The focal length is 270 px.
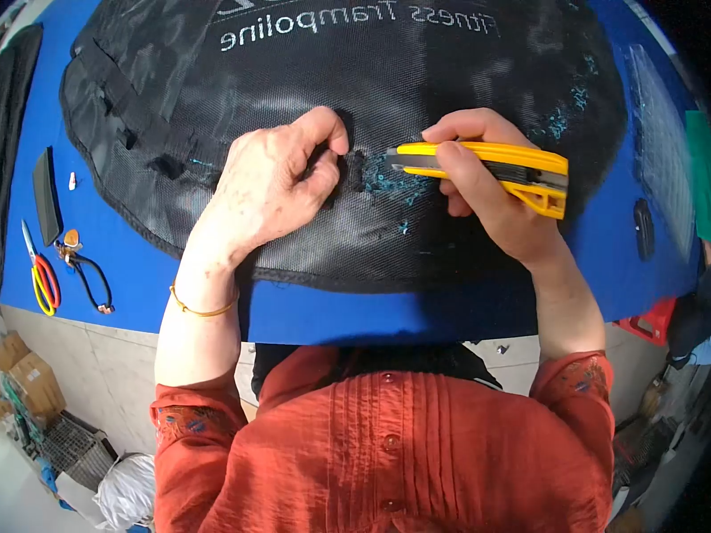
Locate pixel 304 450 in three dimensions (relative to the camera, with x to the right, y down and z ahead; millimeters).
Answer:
(-35, 140, 169)

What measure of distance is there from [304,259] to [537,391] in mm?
309

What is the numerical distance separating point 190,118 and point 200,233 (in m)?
0.138

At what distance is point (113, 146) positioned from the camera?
0.197m

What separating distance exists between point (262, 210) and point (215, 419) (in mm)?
204

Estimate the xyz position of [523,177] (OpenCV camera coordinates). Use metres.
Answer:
(0.102, -0.053, 0.135)

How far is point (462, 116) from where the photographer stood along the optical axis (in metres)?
0.149

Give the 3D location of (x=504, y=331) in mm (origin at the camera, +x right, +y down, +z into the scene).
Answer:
(196, 82, 308)

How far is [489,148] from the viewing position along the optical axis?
0.477ft

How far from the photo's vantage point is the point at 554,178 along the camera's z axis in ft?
0.415

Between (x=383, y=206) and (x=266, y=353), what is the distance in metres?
0.325

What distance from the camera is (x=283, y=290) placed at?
0.887ft

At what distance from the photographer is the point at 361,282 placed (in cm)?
26.4

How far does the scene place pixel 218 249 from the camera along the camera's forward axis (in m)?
0.177

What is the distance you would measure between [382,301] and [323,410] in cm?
12.3

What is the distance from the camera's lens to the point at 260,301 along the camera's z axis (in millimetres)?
273

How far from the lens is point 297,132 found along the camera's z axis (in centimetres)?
16.4
